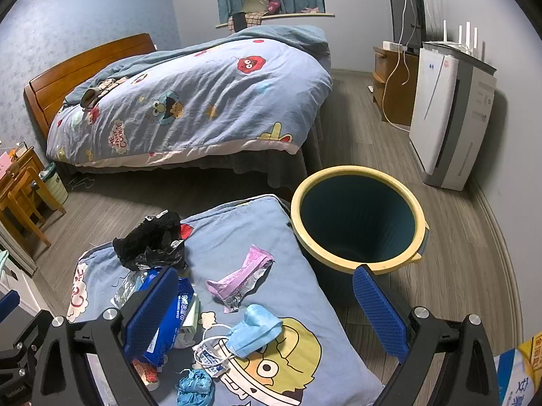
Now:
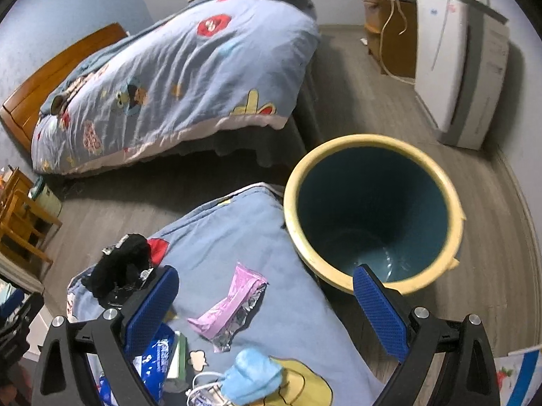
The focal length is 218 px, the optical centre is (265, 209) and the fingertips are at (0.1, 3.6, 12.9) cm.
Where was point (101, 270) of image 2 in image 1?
[138, 234]
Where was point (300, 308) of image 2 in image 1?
[298, 281]
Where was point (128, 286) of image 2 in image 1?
[160, 250]
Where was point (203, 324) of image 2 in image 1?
[221, 283]
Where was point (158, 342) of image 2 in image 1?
[179, 297]
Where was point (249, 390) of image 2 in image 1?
[254, 337]
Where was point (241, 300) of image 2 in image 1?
[252, 269]
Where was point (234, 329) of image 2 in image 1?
[245, 292]
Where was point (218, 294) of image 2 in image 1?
[232, 268]
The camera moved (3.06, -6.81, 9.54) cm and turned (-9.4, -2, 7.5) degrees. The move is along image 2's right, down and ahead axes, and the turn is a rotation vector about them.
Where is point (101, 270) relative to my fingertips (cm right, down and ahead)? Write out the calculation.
In image 1: (138, 234)
Lens distortion: too large to triangulate
Estimated depth ≈ 22.4 cm
Right of the camera ≈ -22.3 cm
Down from the camera ≈ 8.3 cm
From the fingertips = (right, down, depth) - fingertips = (-22.3, 8.3, 22.4) - (0.1, 3.6, 12.9) = (-22.4, 4.7, 9.5) cm
Between the fingers? no
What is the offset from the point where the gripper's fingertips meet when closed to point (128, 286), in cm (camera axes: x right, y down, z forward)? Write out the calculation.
In image 1: (160, 250)
Lens distortion: too large to triangulate
Estimated depth ≈ 23.4 cm
Right of the camera ≈ -18.1 cm
Down from the camera ≈ 10.3 cm
From the fingertips = (right, down, depth) - fingertips = (-18.1, 10.3, 23.4) - (0.1, 3.6, 12.9) = (-18.2, 6.7, 10.5) cm
Between the fingers? no
